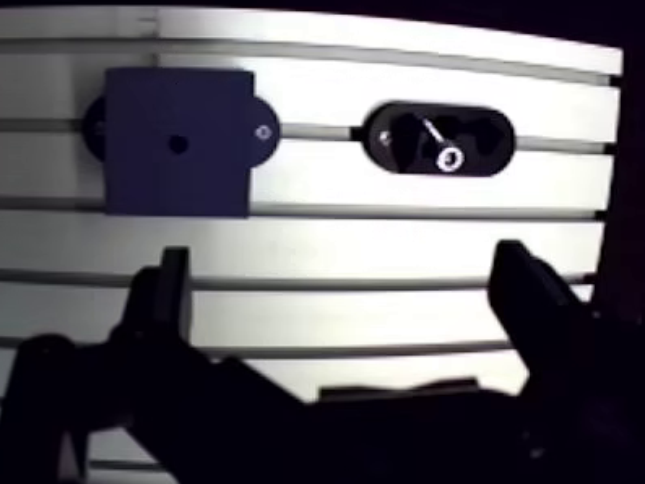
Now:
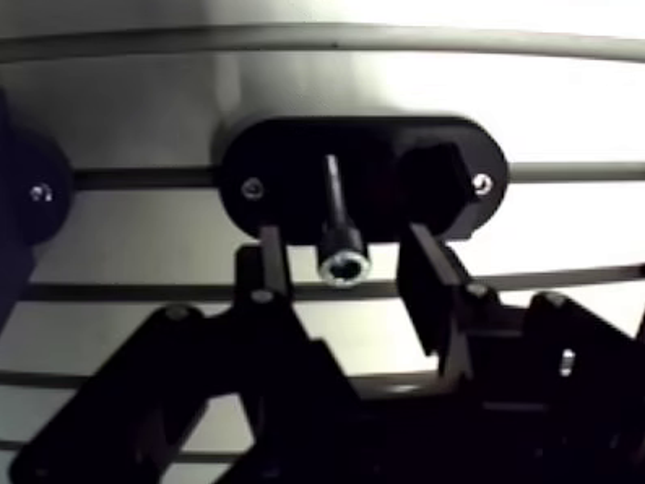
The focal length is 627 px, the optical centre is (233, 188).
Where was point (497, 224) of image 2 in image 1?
[508, 173]
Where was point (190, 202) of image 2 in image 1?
[345, 149]
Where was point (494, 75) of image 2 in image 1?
[507, 86]
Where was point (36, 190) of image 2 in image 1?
[260, 129]
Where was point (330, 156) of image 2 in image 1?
[427, 121]
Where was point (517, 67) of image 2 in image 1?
[519, 82]
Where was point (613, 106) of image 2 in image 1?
[571, 108]
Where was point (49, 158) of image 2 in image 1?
[270, 112]
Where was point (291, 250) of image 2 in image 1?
[399, 184]
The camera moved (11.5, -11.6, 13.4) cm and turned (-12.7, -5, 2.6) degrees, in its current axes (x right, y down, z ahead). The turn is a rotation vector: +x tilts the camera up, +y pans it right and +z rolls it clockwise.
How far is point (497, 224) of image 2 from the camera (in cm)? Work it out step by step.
Same point in image 1: (508, 173)
Lens distortion: too large to triangulate
Depth by eye ≈ 22.9 cm
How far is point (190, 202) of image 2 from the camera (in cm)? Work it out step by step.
Same point in image 1: (345, 149)
Lens distortion: small
With the camera's turn undone = (345, 149) rotated by (12.7, 5, -2.6) degrees = (403, -4)
Parallax in x = 403 - 190 = 213 px
Pixels from centre = 403 - 233 = 170 px
Depth = (focal length × move right - pixels from centre × move ahead) / parallax = (627 × 11.5 - 170 × 13.4) / 213 = (7210.5 - 2278) / 213 = 4932.5 / 213 = 23.2 cm
